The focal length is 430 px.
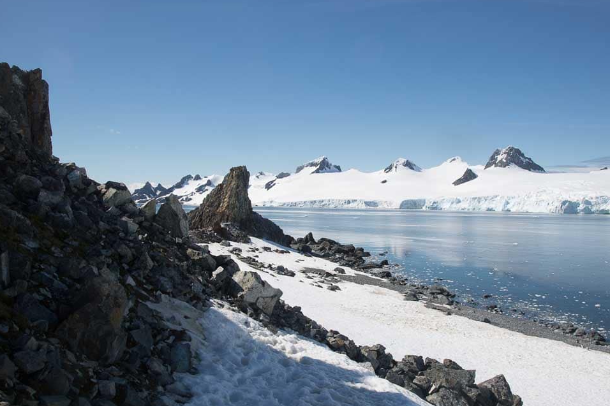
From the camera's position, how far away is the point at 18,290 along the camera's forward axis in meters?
5.96

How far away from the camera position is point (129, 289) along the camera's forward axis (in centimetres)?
868

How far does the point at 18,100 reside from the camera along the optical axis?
1349 centimetres

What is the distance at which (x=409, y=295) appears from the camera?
1067 inches

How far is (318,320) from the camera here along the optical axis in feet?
60.1

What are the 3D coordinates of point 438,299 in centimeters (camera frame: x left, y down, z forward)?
(-863, 627, 2701)

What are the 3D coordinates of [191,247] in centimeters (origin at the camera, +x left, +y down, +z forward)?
(389, 154, 1469)

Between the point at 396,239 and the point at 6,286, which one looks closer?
the point at 6,286

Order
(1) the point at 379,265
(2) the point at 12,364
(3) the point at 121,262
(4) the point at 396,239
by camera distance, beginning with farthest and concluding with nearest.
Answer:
1. (4) the point at 396,239
2. (1) the point at 379,265
3. (3) the point at 121,262
4. (2) the point at 12,364

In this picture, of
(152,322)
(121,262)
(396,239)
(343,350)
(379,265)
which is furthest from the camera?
(396,239)

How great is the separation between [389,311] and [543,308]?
11599 mm

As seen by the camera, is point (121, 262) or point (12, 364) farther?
point (121, 262)

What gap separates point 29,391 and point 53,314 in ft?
5.19

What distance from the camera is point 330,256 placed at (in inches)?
1767

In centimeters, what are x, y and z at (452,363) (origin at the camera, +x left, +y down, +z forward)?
(-460, 503, 1301)

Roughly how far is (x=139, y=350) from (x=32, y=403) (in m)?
2.37

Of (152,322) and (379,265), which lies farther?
(379,265)

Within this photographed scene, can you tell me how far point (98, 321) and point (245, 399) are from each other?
2740 millimetres

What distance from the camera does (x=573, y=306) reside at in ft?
88.3

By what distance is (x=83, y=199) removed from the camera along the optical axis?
10689 mm

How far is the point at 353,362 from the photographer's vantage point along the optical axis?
10.2m

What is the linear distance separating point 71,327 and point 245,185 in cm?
4521

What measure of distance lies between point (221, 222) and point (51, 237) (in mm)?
38494
